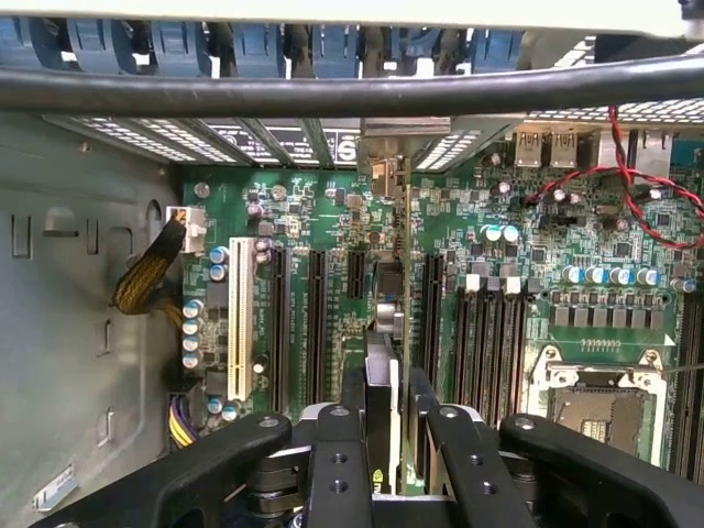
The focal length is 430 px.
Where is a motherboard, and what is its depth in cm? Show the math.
Position in the image: (546, 305)
Edges: (183, 281), (684, 319)
Apparent size = √((684 - 183)² + (319 - 281)²) = 502 px
Actual size ≈ 27.5 cm
Distance from the camera = focal length · actual size / apparent size = 430 · 27.5 / 502 = 23.6 cm
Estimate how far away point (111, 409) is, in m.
0.187
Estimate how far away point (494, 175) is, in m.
0.230
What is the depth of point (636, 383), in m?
0.233
